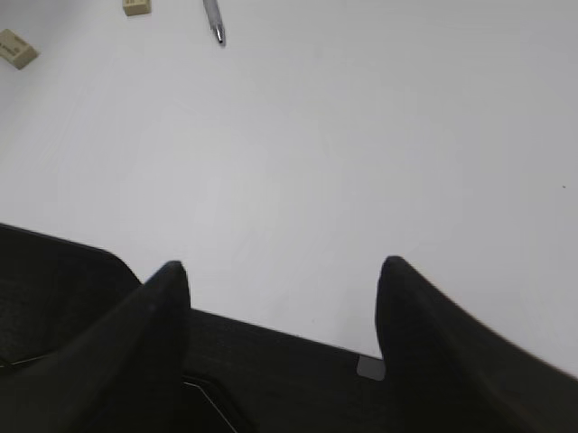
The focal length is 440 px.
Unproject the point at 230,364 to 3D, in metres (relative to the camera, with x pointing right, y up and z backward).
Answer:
(-0.130, -0.357, -0.961)

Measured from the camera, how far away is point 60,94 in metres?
0.367

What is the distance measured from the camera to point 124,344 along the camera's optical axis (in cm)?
7.9

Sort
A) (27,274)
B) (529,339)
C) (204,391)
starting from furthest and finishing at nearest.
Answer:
(27,274), (204,391), (529,339)

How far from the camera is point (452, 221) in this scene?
0.327 metres

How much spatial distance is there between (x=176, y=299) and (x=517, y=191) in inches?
11.99

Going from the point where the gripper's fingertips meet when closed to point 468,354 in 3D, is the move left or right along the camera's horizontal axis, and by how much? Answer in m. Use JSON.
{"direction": "right", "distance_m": 0.031}

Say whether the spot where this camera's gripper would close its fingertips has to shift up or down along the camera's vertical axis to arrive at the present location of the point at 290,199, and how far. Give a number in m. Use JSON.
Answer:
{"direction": "up", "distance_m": 0.025}

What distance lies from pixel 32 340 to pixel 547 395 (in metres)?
1.118

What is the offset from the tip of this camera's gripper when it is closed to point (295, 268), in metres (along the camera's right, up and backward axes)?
(0.005, -0.023, -0.192)

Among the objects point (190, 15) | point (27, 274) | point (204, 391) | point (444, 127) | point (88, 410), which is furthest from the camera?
point (27, 274)

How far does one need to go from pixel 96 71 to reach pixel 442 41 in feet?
0.974

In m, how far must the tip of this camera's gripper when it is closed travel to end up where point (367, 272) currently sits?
0.201

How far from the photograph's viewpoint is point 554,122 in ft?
1.173

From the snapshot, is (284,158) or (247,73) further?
(247,73)

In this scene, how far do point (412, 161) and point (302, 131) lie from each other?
0.293 ft

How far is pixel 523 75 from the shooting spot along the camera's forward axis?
374 mm

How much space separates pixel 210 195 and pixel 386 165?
0.137 metres

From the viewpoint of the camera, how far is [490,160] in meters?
0.345

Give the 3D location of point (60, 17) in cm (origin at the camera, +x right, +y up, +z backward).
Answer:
(-20.4, 16.2, -39.6)

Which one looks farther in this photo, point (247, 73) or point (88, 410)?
point (247, 73)

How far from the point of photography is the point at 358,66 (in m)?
0.377

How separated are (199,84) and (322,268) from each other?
0.185 m

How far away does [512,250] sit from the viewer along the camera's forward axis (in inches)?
12.56

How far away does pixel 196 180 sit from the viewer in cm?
33.8

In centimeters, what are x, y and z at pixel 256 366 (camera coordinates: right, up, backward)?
(-7.3, -36.0, -95.9)

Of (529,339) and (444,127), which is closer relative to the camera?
(529,339)
